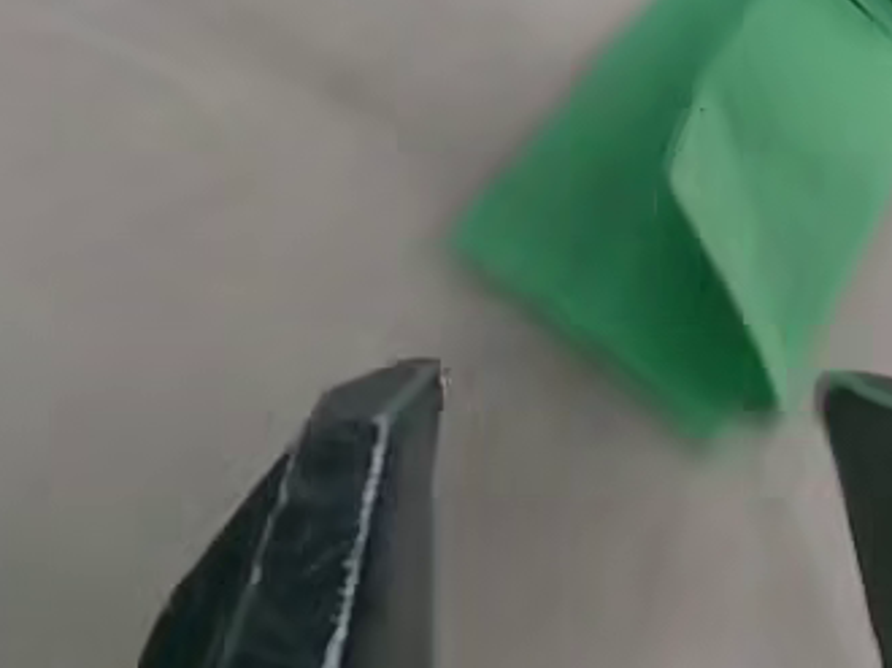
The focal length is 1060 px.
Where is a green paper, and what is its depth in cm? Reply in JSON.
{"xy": [693, 147], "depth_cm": 12.9}
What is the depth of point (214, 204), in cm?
11.1
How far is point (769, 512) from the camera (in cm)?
11.6
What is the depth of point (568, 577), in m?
0.103
